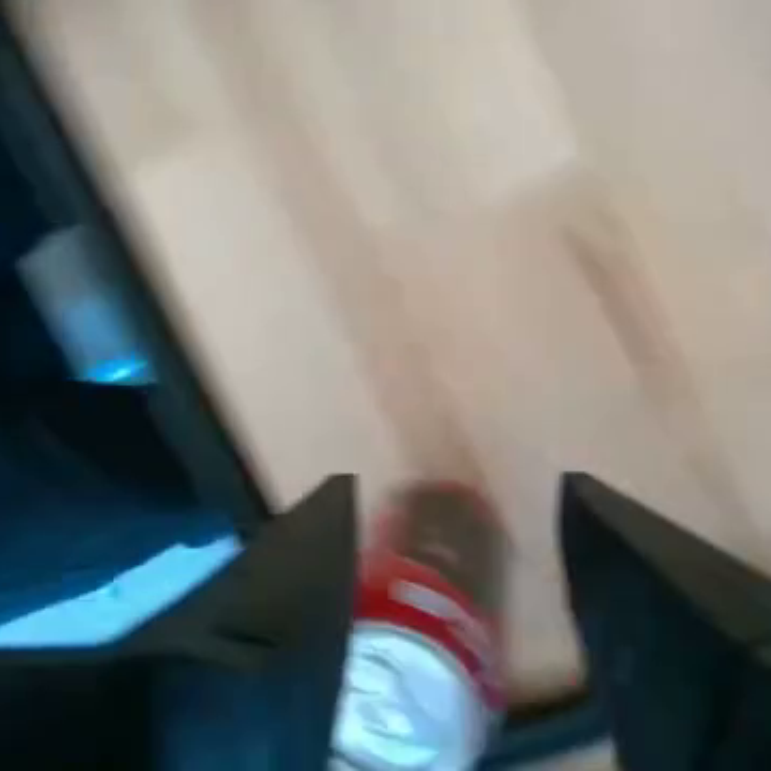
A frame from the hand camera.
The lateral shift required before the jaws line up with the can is 0.007 m to the left.
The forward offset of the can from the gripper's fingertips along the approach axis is 0.053 m.
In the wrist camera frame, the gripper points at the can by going down.
